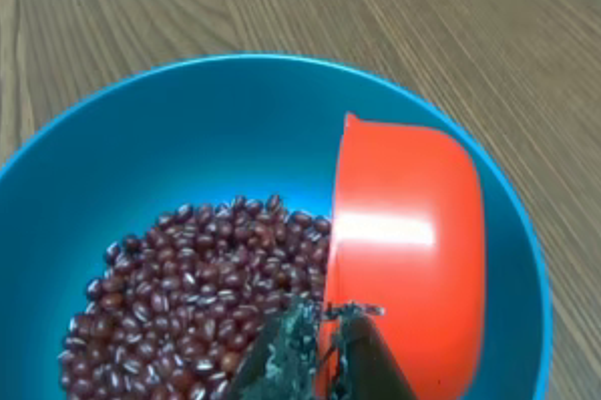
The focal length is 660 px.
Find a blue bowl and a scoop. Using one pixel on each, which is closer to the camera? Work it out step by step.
Blue bowl: pixel (212, 129), depth ≈ 24.9 cm
Scoop: pixel (409, 240), depth ≈ 12.5 cm
Compare the depths: 12.5 < 24.9
Answer: scoop
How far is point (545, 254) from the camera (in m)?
0.313
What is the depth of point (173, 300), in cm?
22.5
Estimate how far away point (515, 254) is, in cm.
19.7
